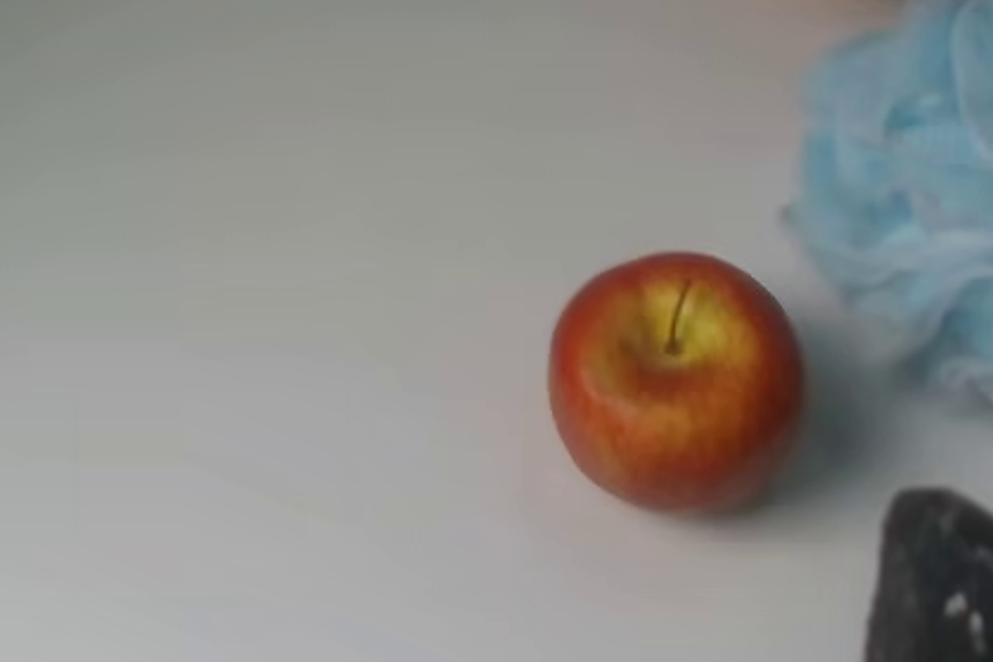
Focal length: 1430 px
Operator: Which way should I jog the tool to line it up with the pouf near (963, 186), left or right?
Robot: Right.
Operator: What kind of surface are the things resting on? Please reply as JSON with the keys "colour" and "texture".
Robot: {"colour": "white or light grey", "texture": "smooth and plain"}
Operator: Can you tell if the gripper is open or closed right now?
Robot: No, only one dark tip that may be part of the gripper is in view, so I can't tell.
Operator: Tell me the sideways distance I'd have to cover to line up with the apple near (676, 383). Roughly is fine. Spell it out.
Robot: Right: ten centimetres.
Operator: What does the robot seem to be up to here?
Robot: It may be about to pick up the fruit, though nothing is being held in view, so the task isn't certain.
